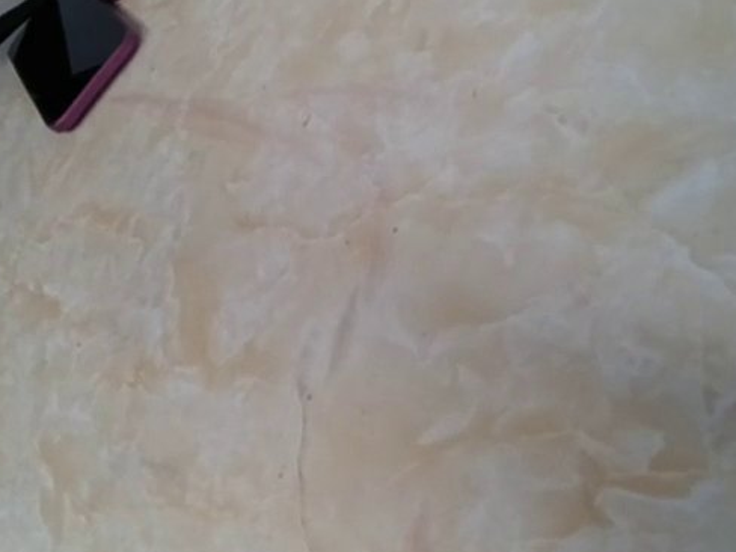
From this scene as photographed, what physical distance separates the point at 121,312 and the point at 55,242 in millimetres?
80

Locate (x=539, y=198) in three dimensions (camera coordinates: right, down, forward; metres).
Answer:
(0.053, -0.024, 0.235)

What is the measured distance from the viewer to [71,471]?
300 millimetres

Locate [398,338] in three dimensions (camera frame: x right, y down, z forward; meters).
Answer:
(0.010, 0.020, 0.243)

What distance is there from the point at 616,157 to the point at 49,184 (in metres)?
0.300

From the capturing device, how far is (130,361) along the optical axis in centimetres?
30.6

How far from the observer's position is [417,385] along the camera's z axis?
0.763ft

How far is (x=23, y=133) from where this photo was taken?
1.432ft

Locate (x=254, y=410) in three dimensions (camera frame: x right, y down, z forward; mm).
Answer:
(-39, 47, 262)

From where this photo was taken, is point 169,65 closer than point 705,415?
No

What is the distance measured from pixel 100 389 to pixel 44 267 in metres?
0.093

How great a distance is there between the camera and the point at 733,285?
0.635 ft

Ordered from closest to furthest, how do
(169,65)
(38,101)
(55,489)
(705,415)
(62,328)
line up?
(705,415)
(55,489)
(62,328)
(169,65)
(38,101)

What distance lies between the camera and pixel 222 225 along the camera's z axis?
0.306 meters

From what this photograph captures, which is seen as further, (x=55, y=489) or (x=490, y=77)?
(x=55, y=489)

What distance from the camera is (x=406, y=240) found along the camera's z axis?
255mm

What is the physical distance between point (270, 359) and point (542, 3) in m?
0.159

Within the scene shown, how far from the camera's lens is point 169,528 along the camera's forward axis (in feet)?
0.859

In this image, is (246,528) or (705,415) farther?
(246,528)

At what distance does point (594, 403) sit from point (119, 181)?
0.824 ft

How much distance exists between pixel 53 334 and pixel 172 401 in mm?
95

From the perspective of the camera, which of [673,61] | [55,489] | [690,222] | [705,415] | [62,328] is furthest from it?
[62,328]

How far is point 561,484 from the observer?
0.198 meters
